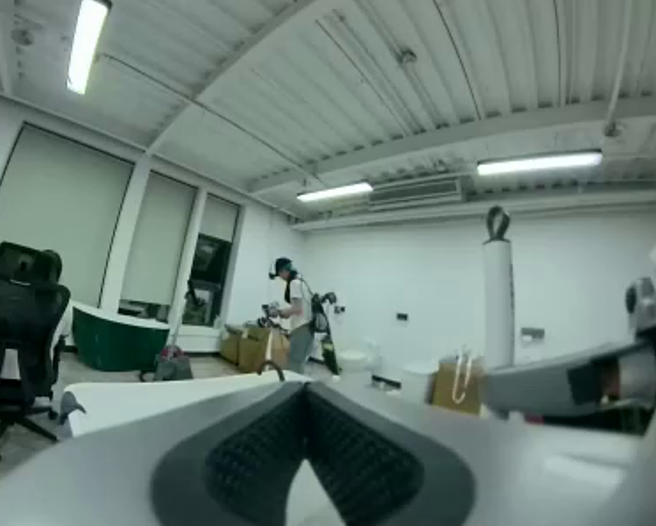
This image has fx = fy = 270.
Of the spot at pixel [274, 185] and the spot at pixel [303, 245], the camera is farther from the spot at pixel [303, 245].
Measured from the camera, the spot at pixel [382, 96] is 1.99 meters away.
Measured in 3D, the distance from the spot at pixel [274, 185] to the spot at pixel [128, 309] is 2.62 meters.
